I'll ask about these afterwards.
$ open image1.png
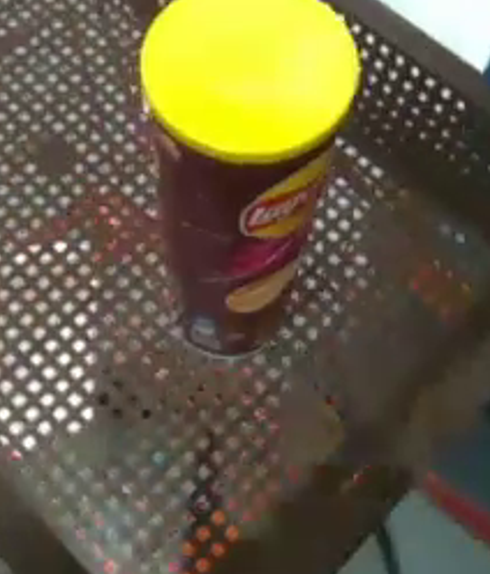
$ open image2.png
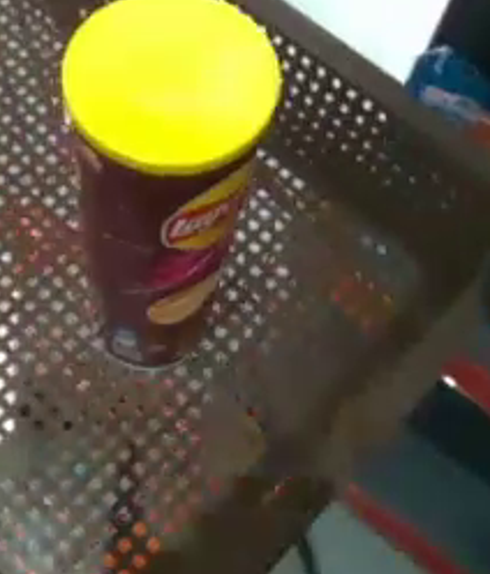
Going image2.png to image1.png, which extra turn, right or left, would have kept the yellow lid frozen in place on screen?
Right
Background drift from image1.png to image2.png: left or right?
Left
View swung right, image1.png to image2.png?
Yes
